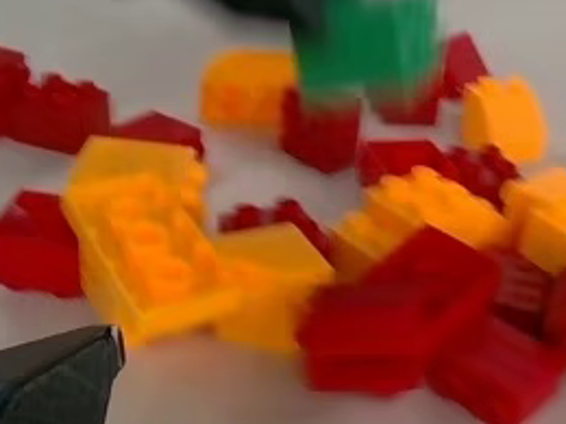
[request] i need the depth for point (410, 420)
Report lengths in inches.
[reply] 9.4 inches
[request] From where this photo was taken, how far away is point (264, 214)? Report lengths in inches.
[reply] 11.8 inches
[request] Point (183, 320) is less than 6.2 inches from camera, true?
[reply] no
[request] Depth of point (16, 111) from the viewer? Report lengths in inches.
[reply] 14.4 inches
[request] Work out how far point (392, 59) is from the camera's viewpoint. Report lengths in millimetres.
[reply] 243 millimetres
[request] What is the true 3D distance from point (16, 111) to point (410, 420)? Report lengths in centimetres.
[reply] 21.5 centimetres
